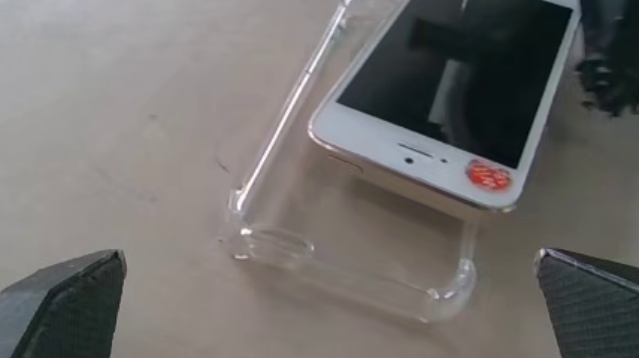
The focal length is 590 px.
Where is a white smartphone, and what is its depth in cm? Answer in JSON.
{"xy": [442, 106], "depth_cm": 16.4}
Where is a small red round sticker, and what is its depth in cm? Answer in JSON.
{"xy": [491, 178], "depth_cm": 14.7}
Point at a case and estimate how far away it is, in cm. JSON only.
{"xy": [335, 233], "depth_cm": 15.7}
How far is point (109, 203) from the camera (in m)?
0.156
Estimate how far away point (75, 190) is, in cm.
15.8
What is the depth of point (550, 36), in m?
0.190
